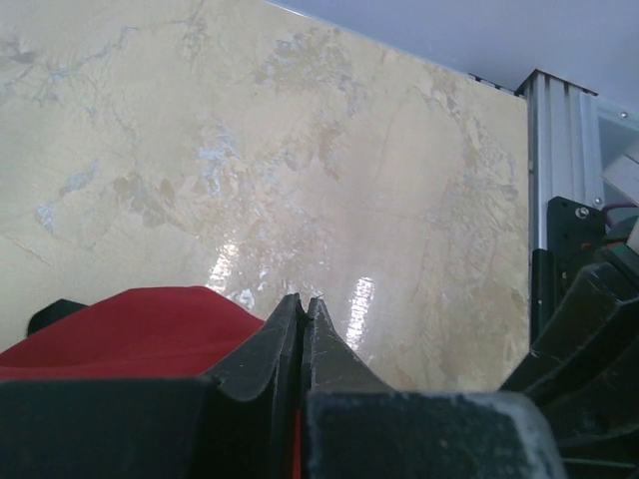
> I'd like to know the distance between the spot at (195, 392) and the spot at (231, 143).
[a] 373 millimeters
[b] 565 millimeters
a
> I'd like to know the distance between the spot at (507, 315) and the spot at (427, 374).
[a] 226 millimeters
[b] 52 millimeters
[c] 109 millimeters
c
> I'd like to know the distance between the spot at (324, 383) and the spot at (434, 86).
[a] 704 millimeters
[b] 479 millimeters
b
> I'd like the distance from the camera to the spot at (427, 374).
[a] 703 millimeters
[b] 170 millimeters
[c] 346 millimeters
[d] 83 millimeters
c
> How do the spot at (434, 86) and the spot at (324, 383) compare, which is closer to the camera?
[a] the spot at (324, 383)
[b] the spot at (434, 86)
a
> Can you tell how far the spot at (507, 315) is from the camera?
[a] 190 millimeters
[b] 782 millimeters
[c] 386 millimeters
c
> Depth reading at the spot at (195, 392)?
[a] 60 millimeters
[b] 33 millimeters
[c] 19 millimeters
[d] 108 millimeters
b
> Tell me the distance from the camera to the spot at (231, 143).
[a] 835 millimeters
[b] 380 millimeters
b
